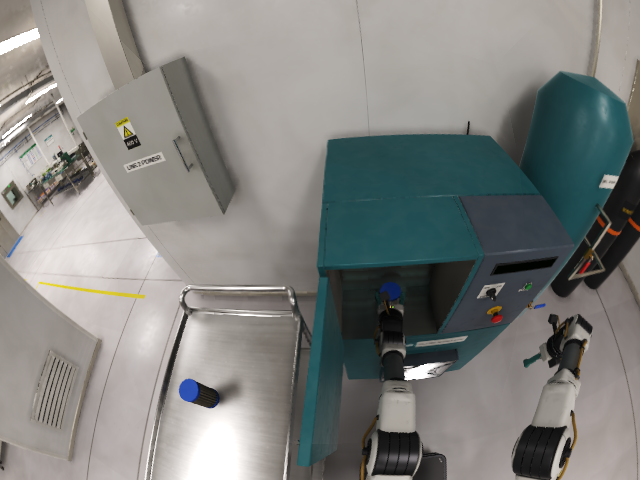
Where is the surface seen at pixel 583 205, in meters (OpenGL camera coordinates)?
(0.859, 0.113, -0.528)

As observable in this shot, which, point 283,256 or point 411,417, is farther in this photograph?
point 283,256

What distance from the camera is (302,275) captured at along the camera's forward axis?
1.645 metres

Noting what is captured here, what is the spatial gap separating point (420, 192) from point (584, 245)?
1.552 m

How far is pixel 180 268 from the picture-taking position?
1698 mm

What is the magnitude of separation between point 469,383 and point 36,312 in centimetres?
309.6

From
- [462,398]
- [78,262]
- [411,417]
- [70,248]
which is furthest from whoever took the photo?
[70,248]

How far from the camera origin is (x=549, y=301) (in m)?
1.381

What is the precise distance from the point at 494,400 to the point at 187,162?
1.974 m

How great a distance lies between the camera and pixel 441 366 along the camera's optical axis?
3.132 ft

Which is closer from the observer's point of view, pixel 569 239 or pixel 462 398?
pixel 569 239

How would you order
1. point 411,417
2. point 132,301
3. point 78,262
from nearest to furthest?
point 411,417 < point 132,301 < point 78,262

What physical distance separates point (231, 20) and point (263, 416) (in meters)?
1.221

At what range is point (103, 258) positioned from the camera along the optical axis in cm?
253.5

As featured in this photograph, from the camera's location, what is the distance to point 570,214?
1.896ft

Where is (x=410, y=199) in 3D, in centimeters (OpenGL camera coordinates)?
(22.7, 10.2, -62.0)

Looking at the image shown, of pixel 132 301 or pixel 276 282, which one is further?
pixel 132 301

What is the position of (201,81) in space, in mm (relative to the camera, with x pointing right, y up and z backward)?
(-443, 592, -774)

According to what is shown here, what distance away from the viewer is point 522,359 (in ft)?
3.898

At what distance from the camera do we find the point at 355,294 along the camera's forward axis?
94.4cm

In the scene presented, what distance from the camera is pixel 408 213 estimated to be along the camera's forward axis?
1.928 feet

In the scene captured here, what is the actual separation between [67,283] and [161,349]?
93.65 inches

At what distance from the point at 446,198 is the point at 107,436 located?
260.8 cm
